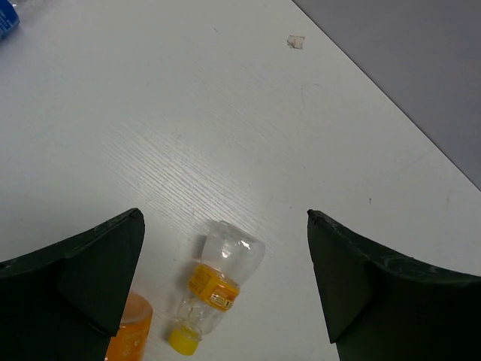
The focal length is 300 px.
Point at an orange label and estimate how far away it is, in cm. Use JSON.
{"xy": [218, 291], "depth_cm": 30.8}
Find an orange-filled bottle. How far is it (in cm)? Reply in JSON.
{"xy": [128, 345], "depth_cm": 26.2}
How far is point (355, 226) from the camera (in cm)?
44.0
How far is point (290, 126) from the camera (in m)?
0.419
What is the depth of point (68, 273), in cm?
8.4
